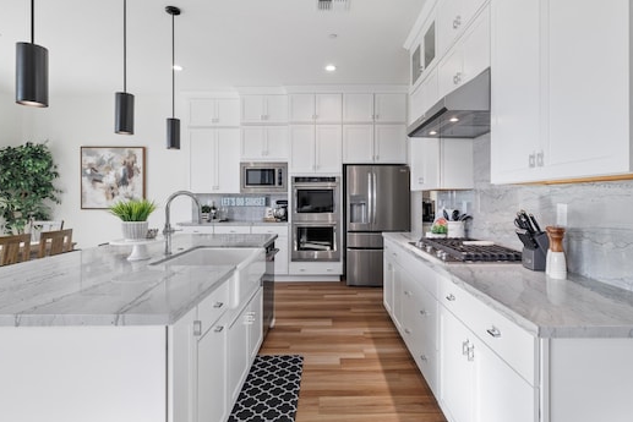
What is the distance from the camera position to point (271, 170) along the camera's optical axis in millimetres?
5080

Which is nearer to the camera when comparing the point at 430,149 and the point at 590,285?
the point at 590,285

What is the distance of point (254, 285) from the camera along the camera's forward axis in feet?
7.97

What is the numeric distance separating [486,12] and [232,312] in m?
2.13

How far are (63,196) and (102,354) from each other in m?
5.65

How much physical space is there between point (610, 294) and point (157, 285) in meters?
1.79

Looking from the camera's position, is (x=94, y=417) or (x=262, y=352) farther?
(x=262, y=352)

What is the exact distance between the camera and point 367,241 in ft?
15.4

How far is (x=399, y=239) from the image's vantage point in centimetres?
312

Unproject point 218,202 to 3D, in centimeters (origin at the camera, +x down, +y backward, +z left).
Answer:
(-15, -550, 154)

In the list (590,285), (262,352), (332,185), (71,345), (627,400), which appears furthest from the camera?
(332,185)

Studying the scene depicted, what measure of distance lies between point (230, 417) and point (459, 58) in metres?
2.59

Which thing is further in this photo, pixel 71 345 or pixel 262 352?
pixel 262 352

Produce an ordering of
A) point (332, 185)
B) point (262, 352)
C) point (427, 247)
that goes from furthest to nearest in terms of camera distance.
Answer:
point (332, 185) > point (262, 352) > point (427, 247)

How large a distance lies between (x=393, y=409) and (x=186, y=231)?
3831 mm

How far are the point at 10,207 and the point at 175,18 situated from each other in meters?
4.07

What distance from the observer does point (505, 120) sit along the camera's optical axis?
64.1 inches

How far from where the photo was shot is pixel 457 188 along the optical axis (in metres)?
2.81

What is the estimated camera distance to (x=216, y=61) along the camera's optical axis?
4051 mm

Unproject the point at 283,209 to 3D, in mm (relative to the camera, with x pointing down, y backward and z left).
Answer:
(-26, -5191, 484)

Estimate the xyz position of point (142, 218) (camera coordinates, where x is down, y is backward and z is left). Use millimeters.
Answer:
(39, -2049, 1004)

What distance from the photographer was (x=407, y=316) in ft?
8.58

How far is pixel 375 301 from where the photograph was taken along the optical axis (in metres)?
4.06
